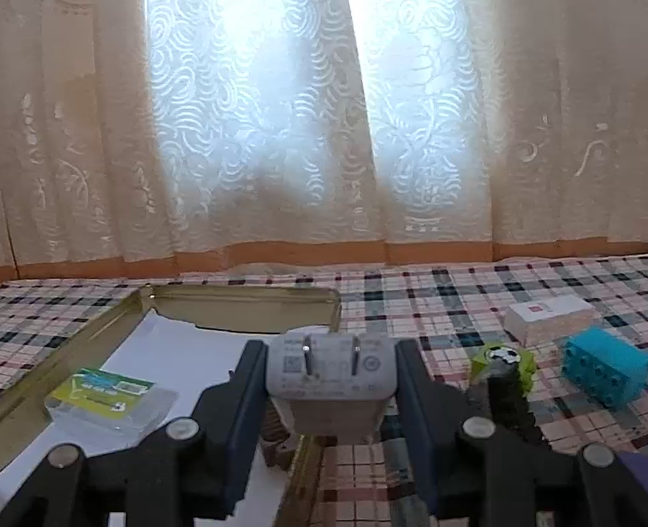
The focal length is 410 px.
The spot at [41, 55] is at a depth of 423 mm.
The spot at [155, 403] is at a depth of 251 mm.
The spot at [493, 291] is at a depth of 444 mm.
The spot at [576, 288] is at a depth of 428 mm.
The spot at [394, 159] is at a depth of 491 mm.
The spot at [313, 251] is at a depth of 542 mm.
